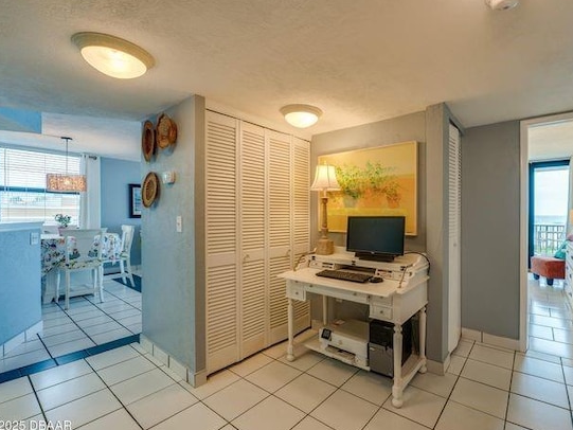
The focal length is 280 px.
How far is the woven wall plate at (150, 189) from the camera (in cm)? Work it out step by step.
Edge pixels: (149, 171), (149, 207)
Real size ≈ 32.8 cm
Size in pixels = 207 - 171 = 36 px
Depth = focal length * real size / size in pixels = 280 * 32.8 / 36 = 255.1 cm
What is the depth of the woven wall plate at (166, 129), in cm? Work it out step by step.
Edge pixels: (164, 113), (164, 148)
Real size ≈ 29.2 cm
Size in pixels = 148 - 113 = 35 px
Depth = focal length * real size / size in pixels = 280 * 29.2 / 35 = 233.6 cm
